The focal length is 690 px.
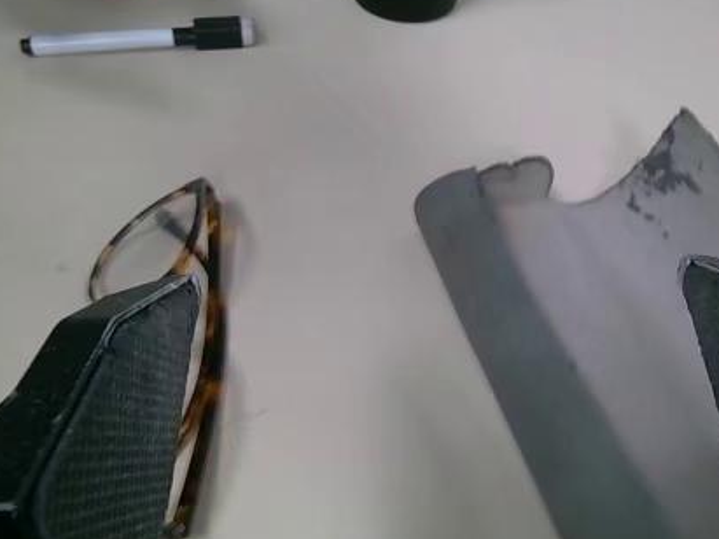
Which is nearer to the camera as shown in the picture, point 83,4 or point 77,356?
point 77,356

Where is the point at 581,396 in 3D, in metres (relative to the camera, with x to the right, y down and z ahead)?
(0.060, 0.034, 0.185)

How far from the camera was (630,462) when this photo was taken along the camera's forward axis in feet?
0.567

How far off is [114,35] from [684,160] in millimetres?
260

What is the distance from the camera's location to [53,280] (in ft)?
0.793

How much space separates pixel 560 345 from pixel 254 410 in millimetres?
93

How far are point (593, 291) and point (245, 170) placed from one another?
0.144 metres

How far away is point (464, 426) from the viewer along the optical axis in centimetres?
21.3

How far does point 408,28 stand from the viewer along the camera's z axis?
1.194 ft

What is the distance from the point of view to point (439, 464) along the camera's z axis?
0.204 metres

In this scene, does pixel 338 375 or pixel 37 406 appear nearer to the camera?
pixel 37 406

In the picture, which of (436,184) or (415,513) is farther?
(436,184)

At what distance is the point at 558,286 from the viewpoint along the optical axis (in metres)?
0.249

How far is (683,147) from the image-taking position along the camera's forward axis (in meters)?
0.256

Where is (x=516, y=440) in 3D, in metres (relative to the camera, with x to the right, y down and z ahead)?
(0.048, 0.052, 0.210)

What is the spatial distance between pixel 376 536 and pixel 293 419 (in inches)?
1.68

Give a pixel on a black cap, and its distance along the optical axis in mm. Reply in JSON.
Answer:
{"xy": [223, 32], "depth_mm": 332}

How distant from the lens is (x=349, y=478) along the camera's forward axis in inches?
7.86
